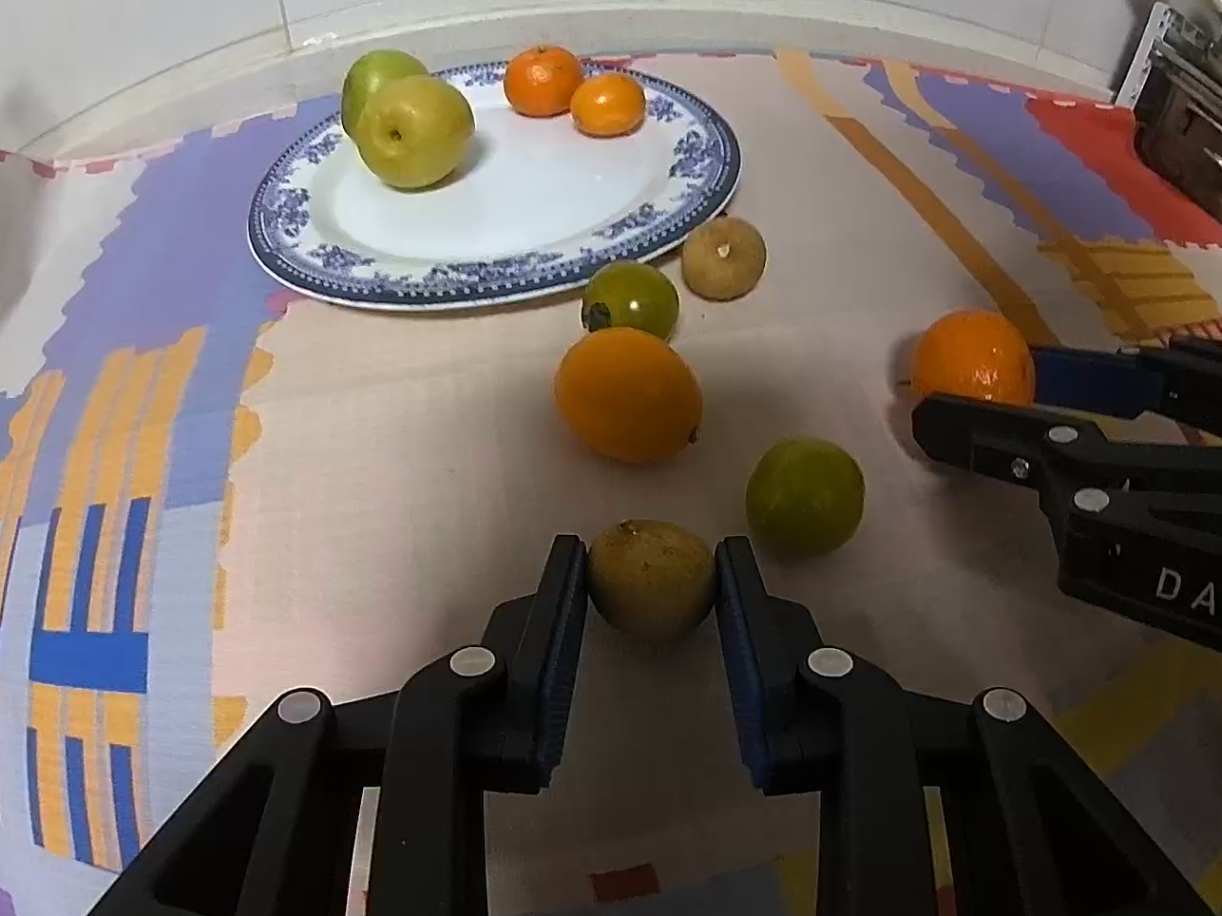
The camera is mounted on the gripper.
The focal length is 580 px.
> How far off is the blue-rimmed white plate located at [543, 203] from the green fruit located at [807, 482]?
About 0.156 metres.
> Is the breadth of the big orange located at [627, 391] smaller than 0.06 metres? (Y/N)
Y.
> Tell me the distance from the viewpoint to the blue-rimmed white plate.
About 0.221 metres.
